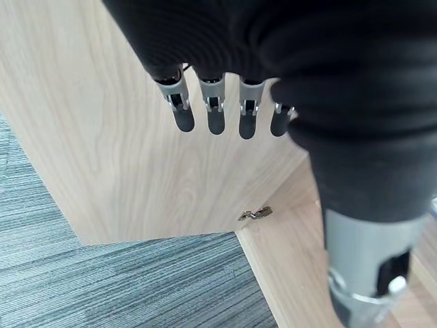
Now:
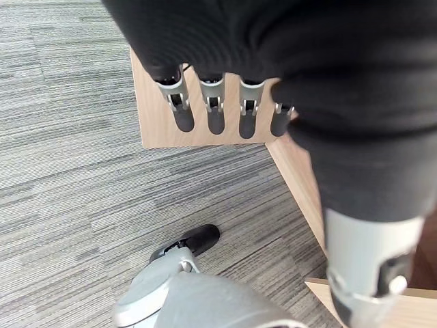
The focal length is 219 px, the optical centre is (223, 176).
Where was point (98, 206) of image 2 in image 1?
[17, 318]
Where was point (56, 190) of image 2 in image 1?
out of view
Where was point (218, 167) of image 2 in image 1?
[174, 262]
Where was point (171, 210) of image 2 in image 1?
[104, 324]
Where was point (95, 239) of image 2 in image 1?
out of view
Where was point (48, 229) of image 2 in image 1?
out of view
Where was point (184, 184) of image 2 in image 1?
[128, 286]
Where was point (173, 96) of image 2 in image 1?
on the gripper
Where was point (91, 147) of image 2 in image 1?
[30, 243]
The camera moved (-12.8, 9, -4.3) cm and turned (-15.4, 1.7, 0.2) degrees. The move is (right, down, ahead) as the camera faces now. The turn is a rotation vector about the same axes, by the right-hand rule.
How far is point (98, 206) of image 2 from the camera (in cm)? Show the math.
Match in image 1: (17, 318)
Lens distortion: small
Corrected for the turn = (17, 318) rotated by (15.4, -1.7, -0.2) degrees = (31, 248)
Shift in x = 31 - 98 = -67 px
Pixels from centre = 31 - 223 = -192 px
Depth = (focal length * move right - pixels from centre * move ahead) / shift = (219 * (-12.8) - (-192) * (-4.3)) / (-67) = (-2803.2 - 825.6) / (-67) = -3628.8 / (-67) = 54.2 cm
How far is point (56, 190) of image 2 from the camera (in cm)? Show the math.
Match in image 1: out of view, so can't triangulate
Estimated depth ≈ 52.2 cm
